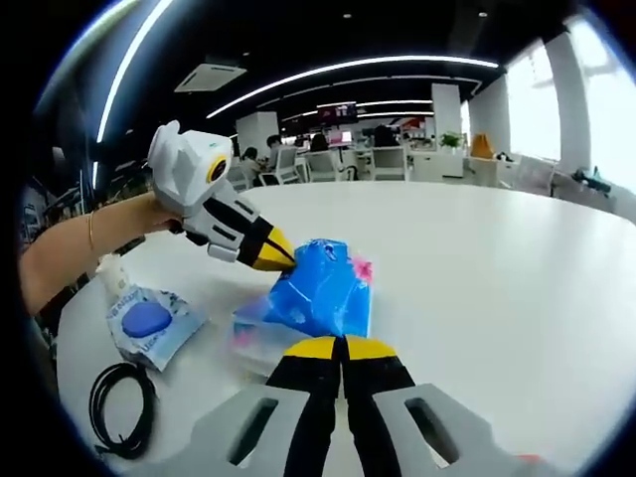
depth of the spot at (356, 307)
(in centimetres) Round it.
Somewhere near 16 centimetres.
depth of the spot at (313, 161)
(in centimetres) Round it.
Somewhere near 243 centimetres.
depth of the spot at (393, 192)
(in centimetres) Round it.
Somewhere near 68 centimetres.
